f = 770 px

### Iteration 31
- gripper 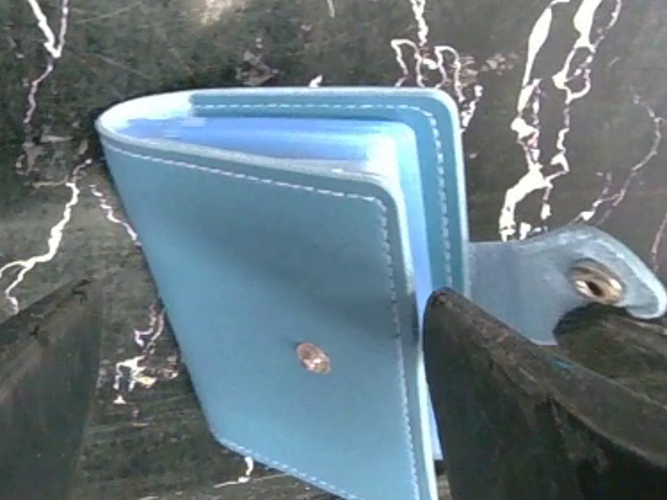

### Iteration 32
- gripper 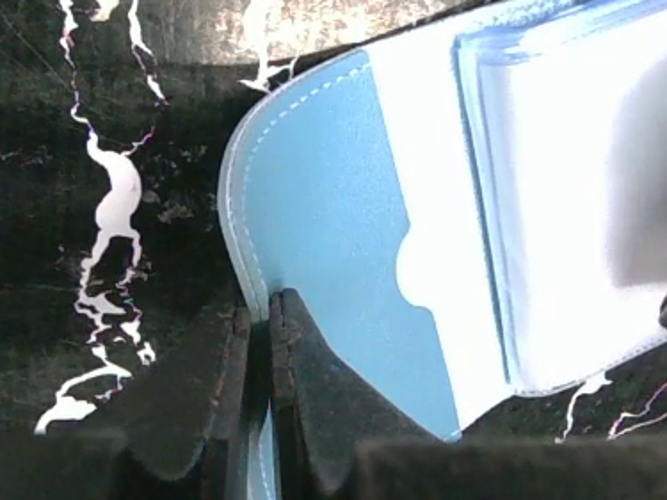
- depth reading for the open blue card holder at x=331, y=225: 15.5 centimeters
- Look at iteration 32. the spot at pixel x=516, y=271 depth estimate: 18.0 centimeters
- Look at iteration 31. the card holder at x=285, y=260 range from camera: 15.9 centimeters
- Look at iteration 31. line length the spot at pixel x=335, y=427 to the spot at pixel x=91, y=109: 9.2 centimeters
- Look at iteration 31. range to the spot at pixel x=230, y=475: 25.4 centimeters
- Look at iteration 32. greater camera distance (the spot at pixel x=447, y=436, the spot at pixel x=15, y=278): the spot at pixel x=447, y=436
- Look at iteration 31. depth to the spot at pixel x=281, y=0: 17.5 centimeters
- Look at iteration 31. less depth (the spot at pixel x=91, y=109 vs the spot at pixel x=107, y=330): the spot at pixel x=91, y=109
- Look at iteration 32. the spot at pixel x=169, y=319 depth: 16.7 centimeters
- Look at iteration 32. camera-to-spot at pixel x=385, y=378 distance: 18.1 centimeters
